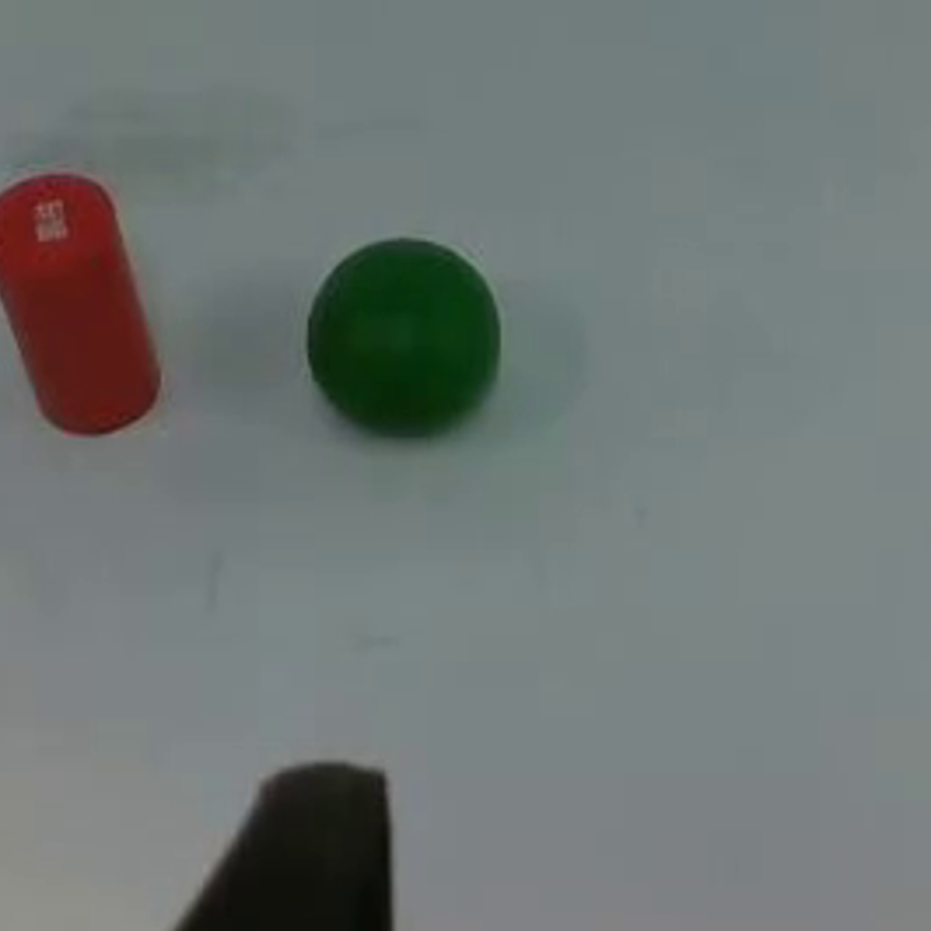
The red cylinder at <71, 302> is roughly 2.9 centimeters across.
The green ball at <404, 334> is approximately 4.2 centimeters in width.
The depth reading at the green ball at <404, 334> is 45.9 centimeters.
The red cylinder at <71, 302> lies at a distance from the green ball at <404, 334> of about 7.1 centimeters.
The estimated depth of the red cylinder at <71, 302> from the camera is 45.2 centimeters.
